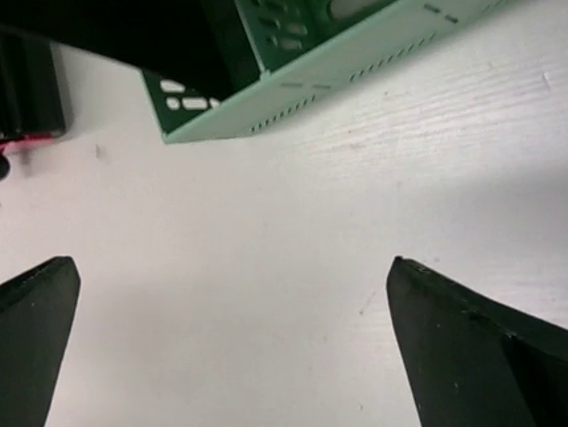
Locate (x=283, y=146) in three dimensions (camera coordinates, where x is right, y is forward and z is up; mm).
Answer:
(-1, 367, 47)

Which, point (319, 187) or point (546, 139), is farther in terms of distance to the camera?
point (319, 187)

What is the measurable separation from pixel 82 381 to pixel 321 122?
0.384 meters

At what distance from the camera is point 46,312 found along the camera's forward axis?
123mm

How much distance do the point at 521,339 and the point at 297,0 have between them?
11.04 inches

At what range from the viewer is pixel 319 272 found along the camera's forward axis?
0.369 metres

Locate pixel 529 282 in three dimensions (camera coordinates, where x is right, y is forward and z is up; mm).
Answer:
(134, 302, -38)

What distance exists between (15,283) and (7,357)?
2.0cm

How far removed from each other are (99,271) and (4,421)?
1.344 ft

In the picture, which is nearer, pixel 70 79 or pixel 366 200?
pixel 366 200

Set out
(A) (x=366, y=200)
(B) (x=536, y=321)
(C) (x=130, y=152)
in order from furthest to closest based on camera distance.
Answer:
1. (C) (x=130, y=152)
2. (A) (x=366, y=200)
3. (B) (x=536, y=321)

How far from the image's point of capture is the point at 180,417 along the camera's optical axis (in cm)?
46.5

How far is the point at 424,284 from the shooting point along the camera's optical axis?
0.406ft

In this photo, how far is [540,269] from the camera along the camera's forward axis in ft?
0.980

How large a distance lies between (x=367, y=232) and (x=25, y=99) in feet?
1.040

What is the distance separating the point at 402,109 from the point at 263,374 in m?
0.225

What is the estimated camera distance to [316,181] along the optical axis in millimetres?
358

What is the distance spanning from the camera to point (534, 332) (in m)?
0.094

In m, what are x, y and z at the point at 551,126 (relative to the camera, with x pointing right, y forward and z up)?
(0.139, 0.284, 0.046)

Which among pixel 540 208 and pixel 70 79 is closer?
pixel 540 208

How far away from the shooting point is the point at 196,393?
45.0 centimetres

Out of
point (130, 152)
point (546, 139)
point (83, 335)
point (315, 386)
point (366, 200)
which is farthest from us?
point (83, 335)

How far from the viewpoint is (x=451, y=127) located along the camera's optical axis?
30.9 centimetres
